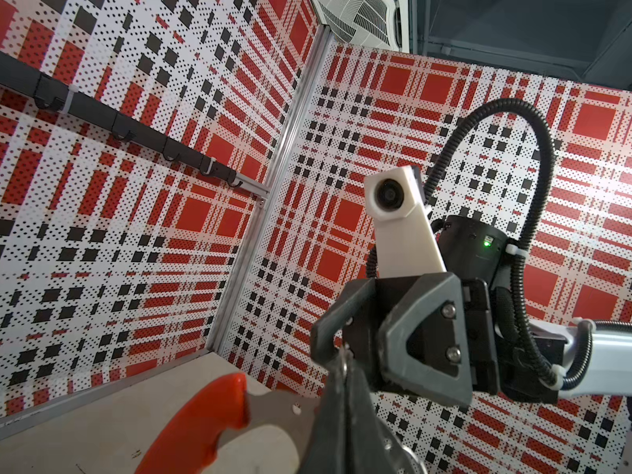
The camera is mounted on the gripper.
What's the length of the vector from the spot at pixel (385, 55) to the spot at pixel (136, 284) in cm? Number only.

82.1

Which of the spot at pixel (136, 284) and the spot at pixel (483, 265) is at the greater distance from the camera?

spot at pixel (136, 284)

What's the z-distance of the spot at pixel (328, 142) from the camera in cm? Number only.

78.2

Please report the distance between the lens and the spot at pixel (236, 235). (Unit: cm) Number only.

79.0

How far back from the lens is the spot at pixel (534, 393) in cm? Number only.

20.2

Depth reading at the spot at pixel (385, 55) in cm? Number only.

73.8

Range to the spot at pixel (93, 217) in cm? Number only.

48.5

